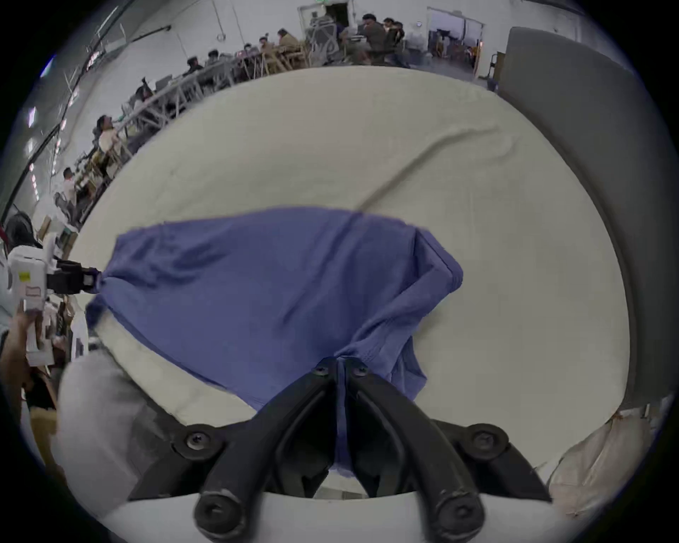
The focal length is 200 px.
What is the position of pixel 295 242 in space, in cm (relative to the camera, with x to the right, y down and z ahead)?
(-5.0, -3.4, 22.8)

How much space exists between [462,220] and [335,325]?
18.9 centimetres

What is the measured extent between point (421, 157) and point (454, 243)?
0.518 ft

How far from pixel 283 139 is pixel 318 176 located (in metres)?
0.151

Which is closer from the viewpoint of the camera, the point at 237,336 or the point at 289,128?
the point at 237,336

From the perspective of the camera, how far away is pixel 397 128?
12.00 inches

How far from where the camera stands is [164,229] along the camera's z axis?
0.226m

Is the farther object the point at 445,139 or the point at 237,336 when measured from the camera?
the point at 445,139

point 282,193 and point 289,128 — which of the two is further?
point 289,128

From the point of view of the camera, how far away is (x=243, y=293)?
212 mm

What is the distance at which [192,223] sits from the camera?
228 mm

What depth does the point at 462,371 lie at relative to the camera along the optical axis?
143mm

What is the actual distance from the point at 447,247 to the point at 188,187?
0.429 m

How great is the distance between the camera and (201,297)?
21.3cm

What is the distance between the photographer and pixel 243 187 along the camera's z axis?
258 mm

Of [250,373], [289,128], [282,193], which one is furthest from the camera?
[289,128]

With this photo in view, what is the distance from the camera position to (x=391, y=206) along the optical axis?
0.219 metres

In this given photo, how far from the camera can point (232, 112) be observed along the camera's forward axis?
1.536 ft

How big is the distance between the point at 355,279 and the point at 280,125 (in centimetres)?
38.1

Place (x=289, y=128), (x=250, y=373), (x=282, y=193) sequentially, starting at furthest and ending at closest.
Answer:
(x=289, y=128)
(x=282, y=193)
(x=250, y=373)

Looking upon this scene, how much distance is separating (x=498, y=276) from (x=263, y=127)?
509 millimetres

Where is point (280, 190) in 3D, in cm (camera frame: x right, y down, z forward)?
(-7.8, -10.8, 24.6)

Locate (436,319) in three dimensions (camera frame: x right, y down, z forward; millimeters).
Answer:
(88, 43, 166)
